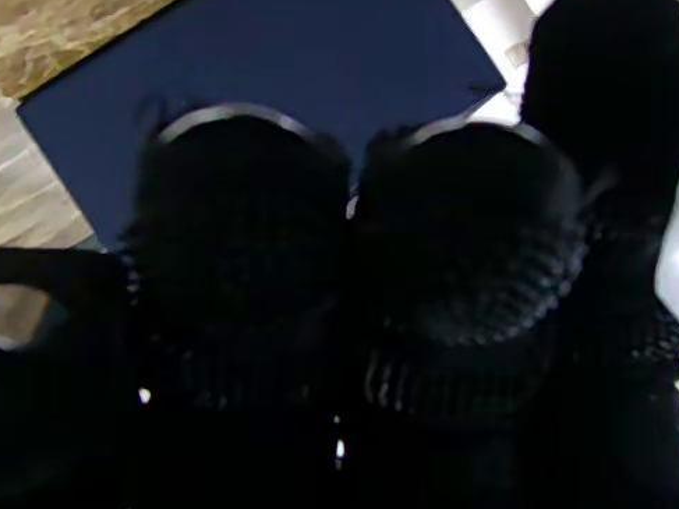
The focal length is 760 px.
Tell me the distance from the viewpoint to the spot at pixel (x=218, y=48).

Approximately 0.224 m.

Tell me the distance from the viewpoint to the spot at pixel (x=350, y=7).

Approximately 0.224 m.

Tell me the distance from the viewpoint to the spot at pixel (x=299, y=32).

Approximately 0.224 m.

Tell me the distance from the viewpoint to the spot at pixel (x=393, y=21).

Approximately 0.223 m.

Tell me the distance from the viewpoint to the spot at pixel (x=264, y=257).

Approximately 0.080 m.

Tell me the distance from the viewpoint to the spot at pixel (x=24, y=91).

Approximately 0.226 m.

